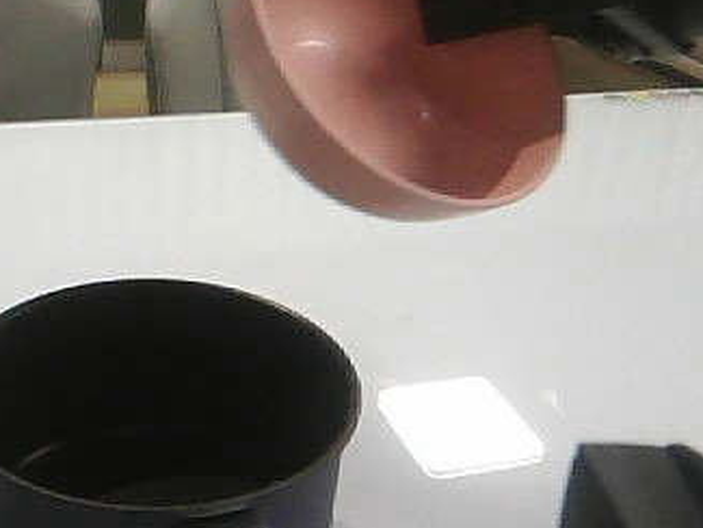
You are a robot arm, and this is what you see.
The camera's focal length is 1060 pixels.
From where this photo was taken, how far away is the point at (x=195, y=48), in cm? Number only.
=> 130.5
From the point at (x=420, y=301), how far is the point at (x=74, y=451), in cm? Number only.
=> 26.4
Looking at this photo, what's the depth of the point at (x=165, y=72), in cm? Number only.
=> 126.9
Identify whichever of the point at (x=520, y=291) and the point at (x=161, y=323) lies farther from the camera.
=> point at (x=520, y=291)
Compute the depth of the point at (x=420, y=301) in camera coordinates. I need it in cm. Number only.
=> 69.3
depth from camera for the point at (x=429, y=410)
I need it in cm. Number only.
=> 58.2
